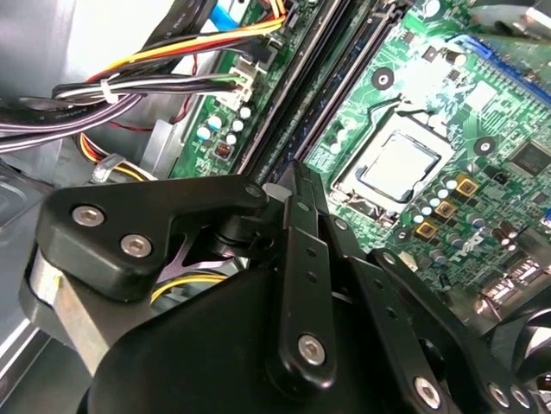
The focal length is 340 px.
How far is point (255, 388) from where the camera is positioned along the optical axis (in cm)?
6.0

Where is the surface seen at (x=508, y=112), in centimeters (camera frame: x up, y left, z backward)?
(5.3, -13.1, -19.1)

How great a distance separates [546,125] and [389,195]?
0.09m

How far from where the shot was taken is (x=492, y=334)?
20.6cm

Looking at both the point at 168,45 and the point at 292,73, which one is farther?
the point at 292,73

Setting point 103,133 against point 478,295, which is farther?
point 478,295

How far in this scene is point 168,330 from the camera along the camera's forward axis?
0.06m

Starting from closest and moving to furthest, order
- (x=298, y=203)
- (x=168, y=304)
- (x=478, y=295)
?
(x=298, y=203), (x=478, y=295), (x=168, y=304)

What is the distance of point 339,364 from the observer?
74 millimetres

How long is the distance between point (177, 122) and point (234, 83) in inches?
2.46

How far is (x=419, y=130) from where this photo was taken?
195mm

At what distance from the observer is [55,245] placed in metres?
0.07

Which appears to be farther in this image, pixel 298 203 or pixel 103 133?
pixel 103 133

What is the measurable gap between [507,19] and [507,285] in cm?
19.3

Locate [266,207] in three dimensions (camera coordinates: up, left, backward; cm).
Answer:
(0.0, 0.3, -12.1)

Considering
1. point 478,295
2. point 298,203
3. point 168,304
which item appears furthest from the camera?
point 168,304

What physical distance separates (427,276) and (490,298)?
0.163 feet

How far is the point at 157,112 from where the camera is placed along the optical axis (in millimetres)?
217

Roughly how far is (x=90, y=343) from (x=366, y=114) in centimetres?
17.6

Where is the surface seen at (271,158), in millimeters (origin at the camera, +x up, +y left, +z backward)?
(29, 2, -209)

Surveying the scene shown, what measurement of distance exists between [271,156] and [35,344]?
0.16m

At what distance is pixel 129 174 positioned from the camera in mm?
199

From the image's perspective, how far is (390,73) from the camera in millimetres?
184
